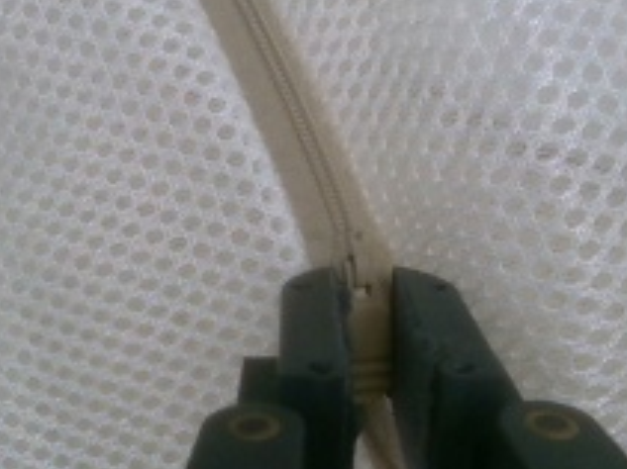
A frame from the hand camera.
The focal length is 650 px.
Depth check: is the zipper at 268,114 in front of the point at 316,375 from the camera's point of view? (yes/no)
No.

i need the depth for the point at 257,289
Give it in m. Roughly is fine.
0.10

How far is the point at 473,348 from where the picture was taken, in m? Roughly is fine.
0.08

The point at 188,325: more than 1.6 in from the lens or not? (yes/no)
Yes.

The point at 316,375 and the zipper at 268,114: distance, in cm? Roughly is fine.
5

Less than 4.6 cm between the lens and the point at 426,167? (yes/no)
No.

